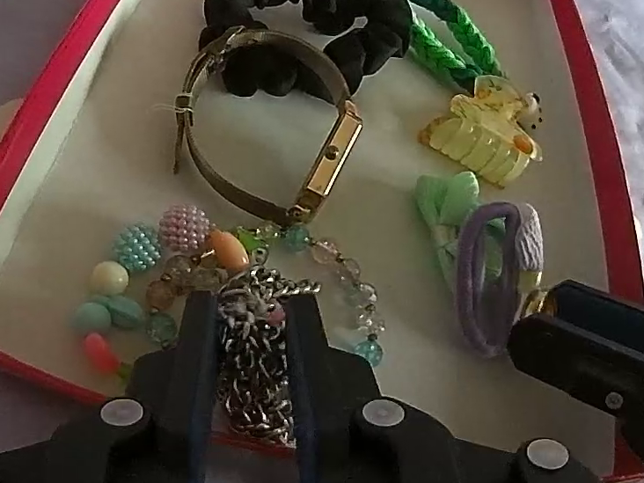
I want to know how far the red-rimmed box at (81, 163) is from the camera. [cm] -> 15.8 centimetres
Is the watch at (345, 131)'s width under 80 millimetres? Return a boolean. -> true
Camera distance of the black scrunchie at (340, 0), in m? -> 0.205 metres
